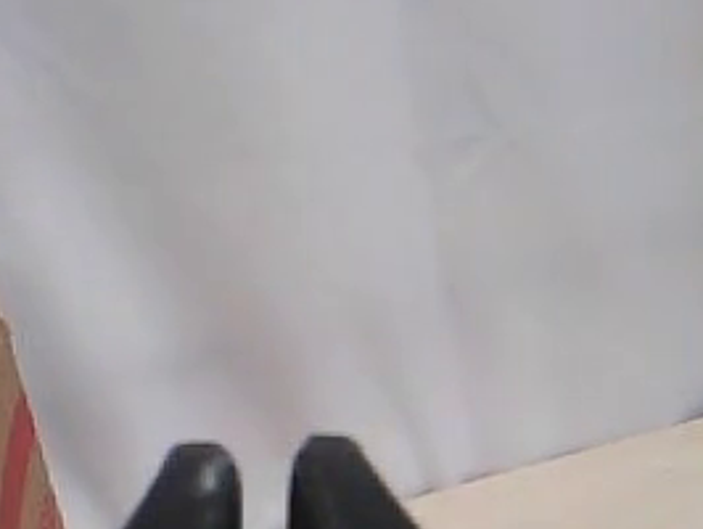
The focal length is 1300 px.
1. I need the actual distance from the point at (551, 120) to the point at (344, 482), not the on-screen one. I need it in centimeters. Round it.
65cm.
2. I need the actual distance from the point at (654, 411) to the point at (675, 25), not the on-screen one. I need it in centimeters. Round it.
23cm.
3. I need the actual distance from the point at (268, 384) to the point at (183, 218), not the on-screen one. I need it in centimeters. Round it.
11cm.
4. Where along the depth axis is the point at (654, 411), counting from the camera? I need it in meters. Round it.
0.81m.
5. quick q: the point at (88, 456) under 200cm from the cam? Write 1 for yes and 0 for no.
1
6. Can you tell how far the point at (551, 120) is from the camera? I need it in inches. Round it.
29in.
